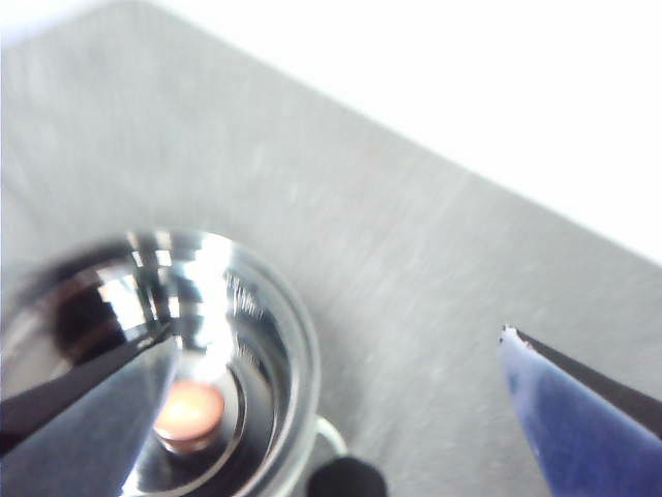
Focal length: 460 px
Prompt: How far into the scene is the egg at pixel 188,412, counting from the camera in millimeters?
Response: 401 millimeters

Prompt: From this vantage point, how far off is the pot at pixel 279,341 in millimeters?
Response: 373 millimeters

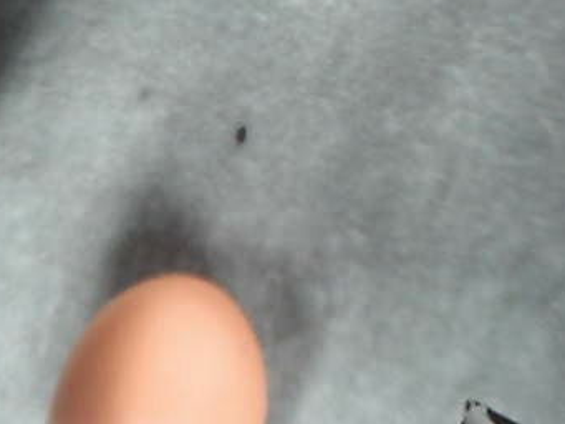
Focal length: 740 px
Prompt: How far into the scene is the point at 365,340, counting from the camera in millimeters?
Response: 172 millimeters

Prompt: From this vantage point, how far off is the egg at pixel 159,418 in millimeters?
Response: 135 millimeters

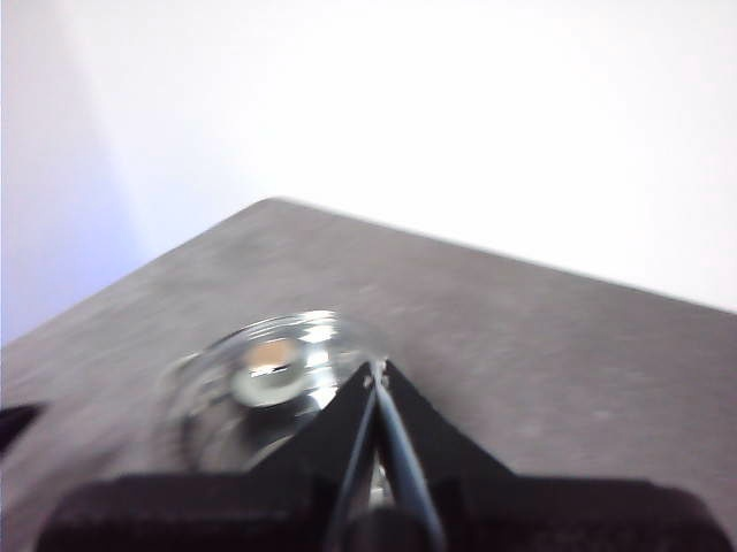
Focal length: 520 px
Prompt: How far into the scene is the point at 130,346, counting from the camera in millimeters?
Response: 795 millimeters

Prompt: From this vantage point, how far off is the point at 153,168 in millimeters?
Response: 1368 millimeters

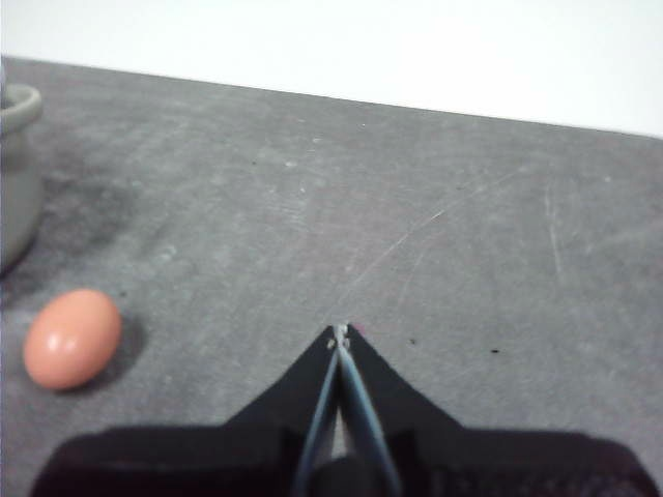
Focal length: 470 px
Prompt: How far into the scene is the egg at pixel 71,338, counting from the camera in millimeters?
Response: 238 millimeters

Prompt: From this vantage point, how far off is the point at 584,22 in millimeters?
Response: 653 millimeters

